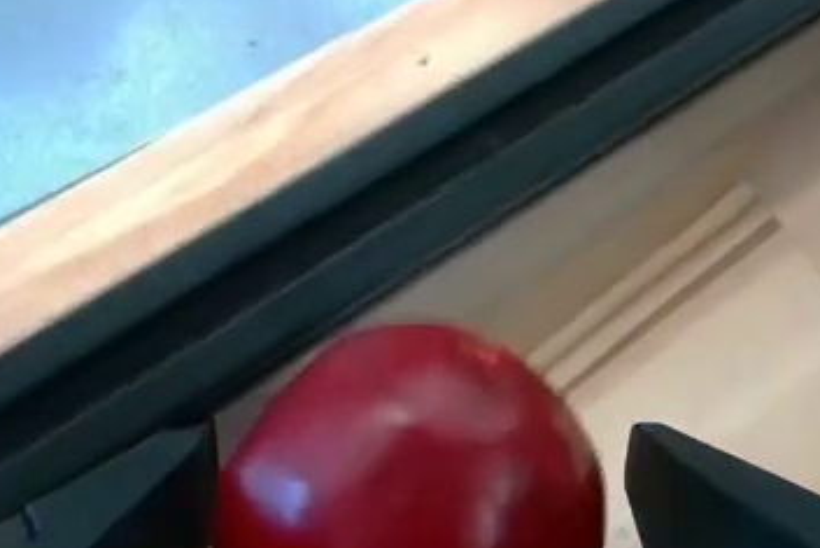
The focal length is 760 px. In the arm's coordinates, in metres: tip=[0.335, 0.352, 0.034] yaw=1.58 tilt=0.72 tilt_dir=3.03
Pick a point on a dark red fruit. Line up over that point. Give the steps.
Dark red fruit: at (408, 523)
Spot straight below the gripper: (426, 467)
Offset right in the image ≈ -0.006 m
Offset up in the image ≈ -0.011 m
Image right, in the arm's axes = (cos(yaw), sin(yaw)) = (cos(1.58), sin(1.58)) = (-0.009, 1.000)
Image up, in the arm's axes = (-sin(yaw), cos(yaw)) = (-1.000, -0.009)
Move = offset right × image right + offset up × image up = -0.006 × (-0.009, 1.000) + (-0.011) × (-1.000, -0.009) = (0.011, -0.006) m
Target = tip + move = (0.335, 0.352) + (0.011, -0.006) = (0.346, 0.346) m
Length of the move = √(0.011² + (-0.006)²) = 0.013 m
Already lined up (within 0.02 m)? 0.013 < 0.02, so yes
